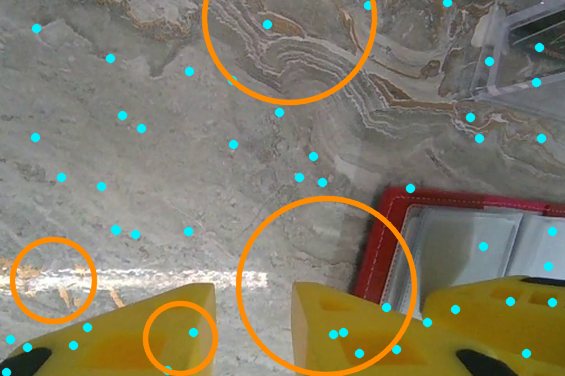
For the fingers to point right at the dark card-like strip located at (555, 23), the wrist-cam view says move up.
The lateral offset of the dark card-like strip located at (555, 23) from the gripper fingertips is 4.3 in to the right.
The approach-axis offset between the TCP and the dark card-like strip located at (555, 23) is 3.6 in.
